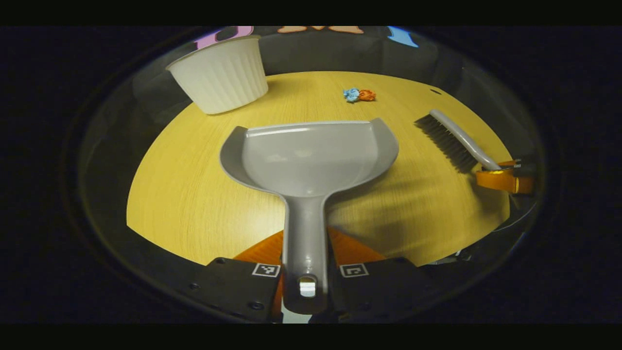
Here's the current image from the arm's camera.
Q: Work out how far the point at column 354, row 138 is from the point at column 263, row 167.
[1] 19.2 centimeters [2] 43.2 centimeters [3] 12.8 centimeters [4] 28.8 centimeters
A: 3
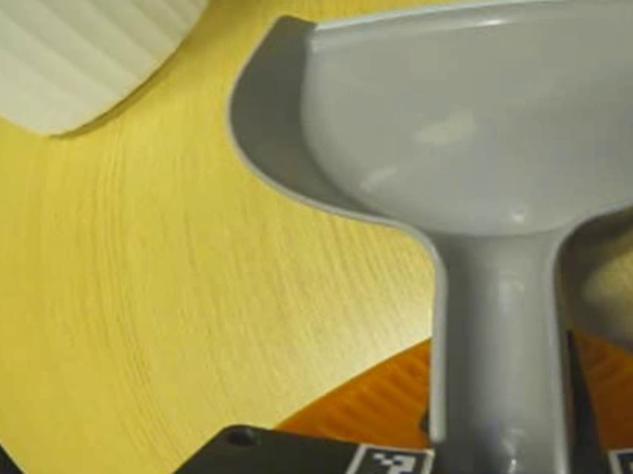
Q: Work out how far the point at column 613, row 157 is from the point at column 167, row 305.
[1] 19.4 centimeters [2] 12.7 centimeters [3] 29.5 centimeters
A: 1
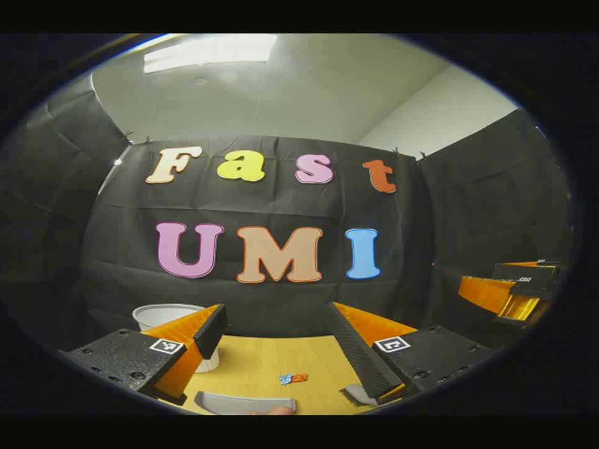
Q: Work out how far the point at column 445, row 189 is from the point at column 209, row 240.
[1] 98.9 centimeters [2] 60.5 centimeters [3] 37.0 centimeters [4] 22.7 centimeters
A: 1
